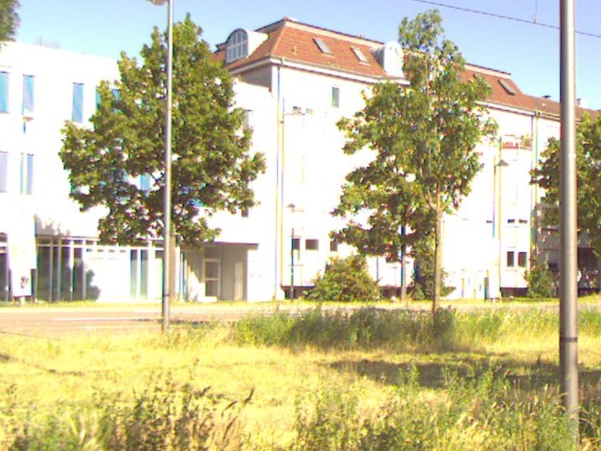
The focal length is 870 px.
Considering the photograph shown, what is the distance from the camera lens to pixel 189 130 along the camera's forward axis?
3110cm

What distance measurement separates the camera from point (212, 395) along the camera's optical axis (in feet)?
28.7

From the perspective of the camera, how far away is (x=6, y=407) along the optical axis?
7.92m

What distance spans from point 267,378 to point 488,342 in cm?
635

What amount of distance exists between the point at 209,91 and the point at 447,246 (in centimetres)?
2708

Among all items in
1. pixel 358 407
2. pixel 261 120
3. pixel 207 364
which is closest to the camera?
pixel 358 407

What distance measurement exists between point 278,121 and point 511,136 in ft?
62.8

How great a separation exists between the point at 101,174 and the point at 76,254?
31.8 feet

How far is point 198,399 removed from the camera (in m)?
8.22

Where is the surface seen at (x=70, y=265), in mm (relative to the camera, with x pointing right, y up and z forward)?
(-10364, -1799, 40910)

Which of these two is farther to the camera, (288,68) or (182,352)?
(288,68)

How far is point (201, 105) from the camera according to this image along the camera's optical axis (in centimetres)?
3090

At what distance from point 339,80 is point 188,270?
46.6ft

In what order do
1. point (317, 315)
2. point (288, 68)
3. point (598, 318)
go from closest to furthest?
point (317, 315)
point (598, 318)
point (288, 68)

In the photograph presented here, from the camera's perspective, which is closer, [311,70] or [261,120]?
[261,120]

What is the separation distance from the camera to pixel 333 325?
15587mm

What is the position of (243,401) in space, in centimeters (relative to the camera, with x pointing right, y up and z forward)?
(-49, -150, 778)

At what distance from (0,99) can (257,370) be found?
3200 centimetres

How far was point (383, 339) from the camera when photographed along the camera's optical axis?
14610 millimetres

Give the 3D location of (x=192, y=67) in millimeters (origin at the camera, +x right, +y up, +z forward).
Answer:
(-3818, 5443, 32216)

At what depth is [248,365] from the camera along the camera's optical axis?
10.7 metres

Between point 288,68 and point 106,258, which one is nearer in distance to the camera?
point 106,258

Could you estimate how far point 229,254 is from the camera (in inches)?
1877
